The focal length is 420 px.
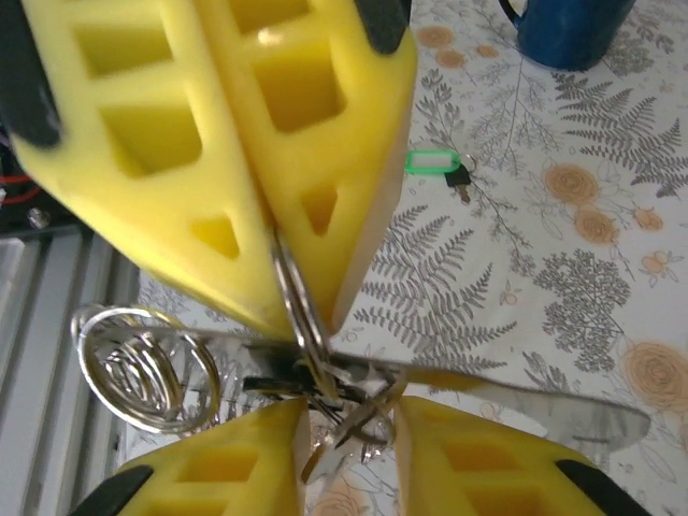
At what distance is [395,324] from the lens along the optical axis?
0.261 m

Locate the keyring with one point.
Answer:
(292, 290)

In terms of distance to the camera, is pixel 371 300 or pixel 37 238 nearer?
pixel 371 300

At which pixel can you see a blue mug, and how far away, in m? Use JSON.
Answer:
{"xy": [564, 27], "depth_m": 0.354}

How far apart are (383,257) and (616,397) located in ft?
0.521

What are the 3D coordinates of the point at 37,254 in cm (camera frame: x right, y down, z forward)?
(-22.2, -0.2, 29.7)

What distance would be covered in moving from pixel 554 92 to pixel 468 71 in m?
0.079

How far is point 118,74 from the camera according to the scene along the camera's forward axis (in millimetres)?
51

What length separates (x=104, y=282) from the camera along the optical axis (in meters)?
0.286

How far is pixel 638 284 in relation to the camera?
0.887ft

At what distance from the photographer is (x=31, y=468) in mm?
224

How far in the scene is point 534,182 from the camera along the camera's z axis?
319 millimetres

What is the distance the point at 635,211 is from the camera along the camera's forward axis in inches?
11.87

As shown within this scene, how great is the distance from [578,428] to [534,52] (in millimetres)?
331

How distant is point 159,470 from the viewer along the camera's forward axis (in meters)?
0.063

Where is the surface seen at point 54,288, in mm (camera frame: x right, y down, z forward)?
(-199, 21, 282)

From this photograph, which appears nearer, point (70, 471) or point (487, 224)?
point (70, 471)

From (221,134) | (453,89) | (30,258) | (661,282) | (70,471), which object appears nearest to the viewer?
(221,134)

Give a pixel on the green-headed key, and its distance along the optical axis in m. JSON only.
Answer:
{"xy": [434, 163], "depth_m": 0.325}

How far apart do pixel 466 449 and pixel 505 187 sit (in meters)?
0.279
